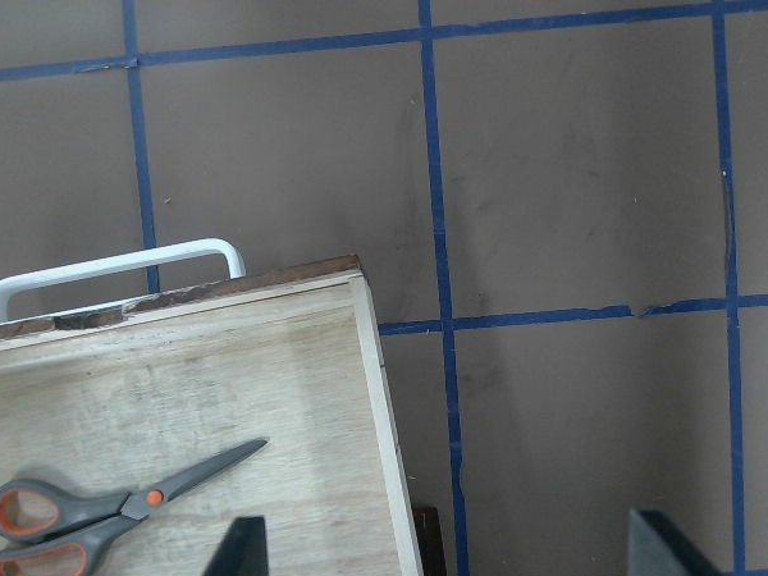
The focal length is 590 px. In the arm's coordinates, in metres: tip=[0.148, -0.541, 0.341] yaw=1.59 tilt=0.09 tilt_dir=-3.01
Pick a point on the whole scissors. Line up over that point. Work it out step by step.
Whole scissors: at (115, 506)
Where the gripper would land: (422, 372)
Offset right in the picture ≈ -0.201 m
Offset up in the picture ≈ -0.068 m
Picture right, in the arm's axes = (cos(yaw), sin(yaw)) = (cos(1.59), sin(1.59)) = (-0.019, 1.000)
Picture up, in the arm's axes = (-sin(yaw), cos(yaw)) = (-1.000, -0.019)
Move = offset right × picture right + offset up × picture up = -0.201 × (-0.019, 1.000) + (-0.068) × (-1.000, -0.019) = (0.072, -0.200) m
Target = tip + move = (0.148, -0.541) + (0.072, -0.200) = (0.220, -0.741) m
Length of the move = √(0.072² + (-0.200)²) = 0.213 m
Already lined up (within 0.02 m)? 0.213 ≥ 0.02, so no
